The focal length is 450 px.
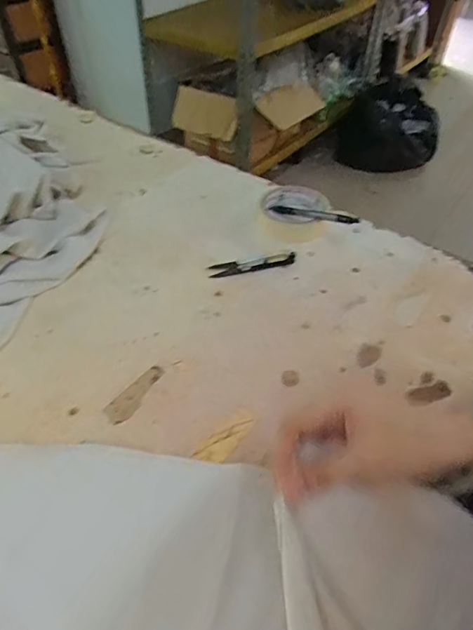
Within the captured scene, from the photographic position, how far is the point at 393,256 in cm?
54.0

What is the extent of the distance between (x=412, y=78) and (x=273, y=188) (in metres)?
2.140

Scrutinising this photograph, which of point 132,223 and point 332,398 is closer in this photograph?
point 332,398

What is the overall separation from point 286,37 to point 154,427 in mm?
1806

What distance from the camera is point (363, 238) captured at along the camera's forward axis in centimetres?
55.9

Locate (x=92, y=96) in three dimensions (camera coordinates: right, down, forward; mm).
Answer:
(-606, -918, 1904)

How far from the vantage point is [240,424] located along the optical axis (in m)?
0.392

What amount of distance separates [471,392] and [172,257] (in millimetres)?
343

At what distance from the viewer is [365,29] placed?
212.5 cm

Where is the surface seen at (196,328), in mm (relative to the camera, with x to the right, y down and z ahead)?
(-41, 14, 468)

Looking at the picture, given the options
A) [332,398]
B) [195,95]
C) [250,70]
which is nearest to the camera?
[332,398]

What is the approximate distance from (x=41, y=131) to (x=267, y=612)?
692 mm

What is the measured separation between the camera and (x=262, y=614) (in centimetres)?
29.3

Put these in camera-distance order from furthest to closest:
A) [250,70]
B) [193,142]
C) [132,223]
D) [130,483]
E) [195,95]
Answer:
[193,142] > [195,95] > [250,70] > [132,223] > [130,483]

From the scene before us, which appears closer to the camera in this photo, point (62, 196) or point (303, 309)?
point (303, 309)

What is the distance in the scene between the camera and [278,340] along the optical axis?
0.457 meters

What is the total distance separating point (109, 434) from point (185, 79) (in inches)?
60.27

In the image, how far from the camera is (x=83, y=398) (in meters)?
0.409

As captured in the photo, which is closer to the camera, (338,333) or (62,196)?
(338,333)

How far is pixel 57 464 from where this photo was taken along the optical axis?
0.357 metres

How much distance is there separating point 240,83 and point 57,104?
831 millimetres

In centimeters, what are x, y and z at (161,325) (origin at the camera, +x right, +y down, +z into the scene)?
(-7.7, 1.1, 47.0)

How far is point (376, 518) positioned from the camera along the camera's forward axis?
29.9 centimetres
